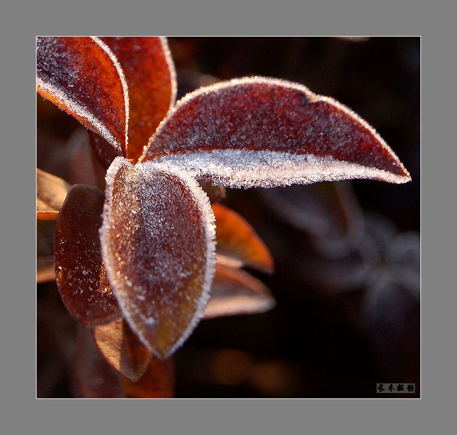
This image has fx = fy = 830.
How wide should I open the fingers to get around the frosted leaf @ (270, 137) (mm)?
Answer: Around 17 millimetres.
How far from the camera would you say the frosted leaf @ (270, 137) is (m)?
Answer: Around 0.133 metres.
